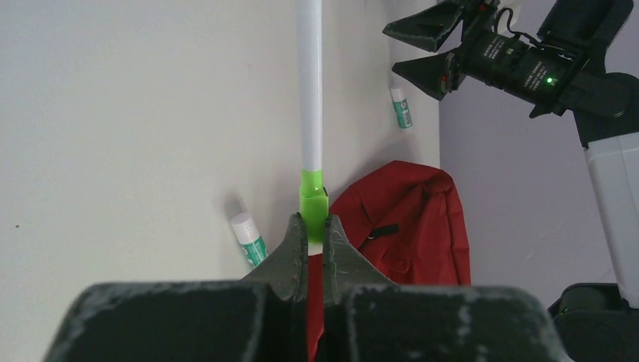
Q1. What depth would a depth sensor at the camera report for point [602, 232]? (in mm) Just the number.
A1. 581

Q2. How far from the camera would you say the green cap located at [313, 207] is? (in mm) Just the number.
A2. 133

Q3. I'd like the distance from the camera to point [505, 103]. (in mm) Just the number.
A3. 627

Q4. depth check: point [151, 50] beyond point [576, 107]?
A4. nope

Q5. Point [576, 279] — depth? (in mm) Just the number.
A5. 622

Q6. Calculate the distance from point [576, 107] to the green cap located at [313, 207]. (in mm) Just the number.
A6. 345

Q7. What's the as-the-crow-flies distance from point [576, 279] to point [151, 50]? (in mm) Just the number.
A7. 783

